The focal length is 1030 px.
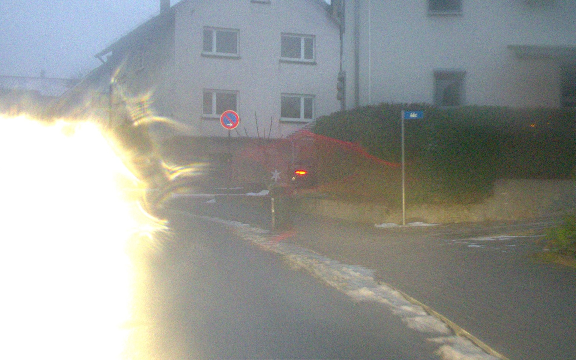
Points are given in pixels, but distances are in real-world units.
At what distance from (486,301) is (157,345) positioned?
11.7 feet

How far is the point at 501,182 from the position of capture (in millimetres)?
20819

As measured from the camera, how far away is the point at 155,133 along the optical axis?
48.3 m

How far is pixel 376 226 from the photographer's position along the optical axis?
21.9m

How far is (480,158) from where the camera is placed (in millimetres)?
20738

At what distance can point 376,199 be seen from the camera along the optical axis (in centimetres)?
2223

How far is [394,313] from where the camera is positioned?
10.6 meters

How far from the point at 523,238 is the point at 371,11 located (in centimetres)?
1097

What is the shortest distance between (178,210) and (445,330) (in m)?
21.1

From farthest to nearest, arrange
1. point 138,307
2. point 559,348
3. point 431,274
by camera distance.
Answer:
point 431,274, point 138,307, point 559,348

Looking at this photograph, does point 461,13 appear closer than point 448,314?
No

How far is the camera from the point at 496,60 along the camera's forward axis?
86.0ft

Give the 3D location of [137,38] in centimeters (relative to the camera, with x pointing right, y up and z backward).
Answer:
(-776, 717, -5367)

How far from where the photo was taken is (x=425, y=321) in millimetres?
9873

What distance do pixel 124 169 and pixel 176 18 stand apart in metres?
7.64

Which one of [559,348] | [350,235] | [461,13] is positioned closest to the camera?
[559,348]

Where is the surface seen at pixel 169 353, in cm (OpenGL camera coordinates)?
(-93, -141, -823)

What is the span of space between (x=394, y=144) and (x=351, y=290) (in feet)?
30.8

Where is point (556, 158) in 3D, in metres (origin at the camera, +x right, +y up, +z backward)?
(5.48, 0.36, -20.89)

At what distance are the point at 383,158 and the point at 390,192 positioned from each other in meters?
0.78

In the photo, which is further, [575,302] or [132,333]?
[575,302]

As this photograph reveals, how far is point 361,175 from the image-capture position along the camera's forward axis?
23178 millimetres

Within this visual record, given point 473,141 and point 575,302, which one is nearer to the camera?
point 575,302
